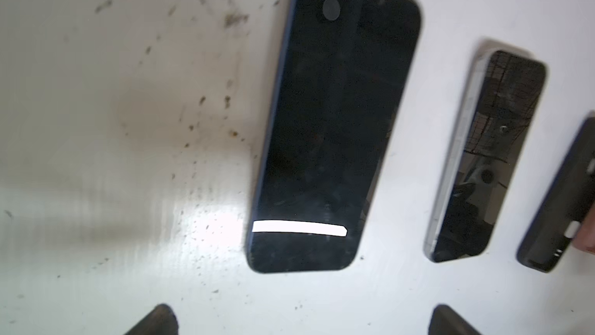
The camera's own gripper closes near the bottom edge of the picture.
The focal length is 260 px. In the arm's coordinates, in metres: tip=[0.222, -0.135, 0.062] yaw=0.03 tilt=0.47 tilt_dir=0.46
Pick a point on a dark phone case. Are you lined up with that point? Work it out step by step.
Dark phone case: at (577, 186)
Going straight down, the gripper lands at: (261, 247)
Error right in the picture ≈ 0.332 m
Error up in the picture ≈ -0.012 m (measured in the arm's xy plane; from this camera angle, the point appears above the landing spot)
Picture right, in the arm's axes = (cos(yaw), sin(yaw)) = (cos(0.03), sin(0.03)) = (1.000, 0.030)
Picture up, in the arm's axes = (-sin(yaw), cos(yaw)) = (-0.030, 1.000)
Move = error right · picture right + error up · picture up = 0.332 · (1.000, 0.030) + (-0.012) · (-0.030, 1.000) = (0.332, -0.002) m
Target = tip + move = (0.222, -0.135) + (0.332, -0.002) = (0.554, -0.137) m
Distance to move = √(0.332² + (-0.002)²) = 0.332 m
Lined up (within 0.02 m)? 0.332 ≥ 0.02, so no
